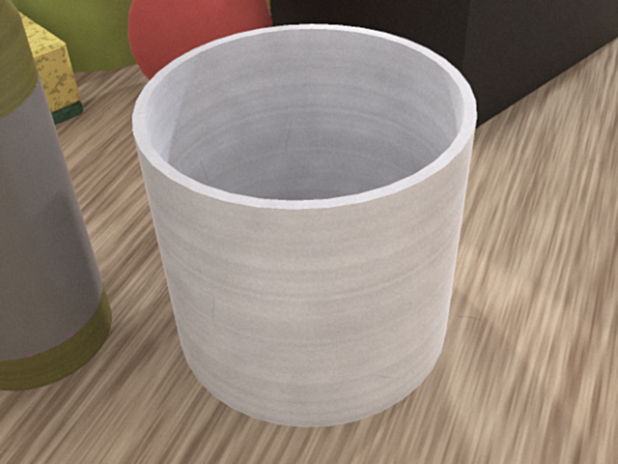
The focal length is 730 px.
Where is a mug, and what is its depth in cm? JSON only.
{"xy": [308, 269], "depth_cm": 17.2}
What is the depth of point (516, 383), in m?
0.224
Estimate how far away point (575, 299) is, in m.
0.250
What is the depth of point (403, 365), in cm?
20.9
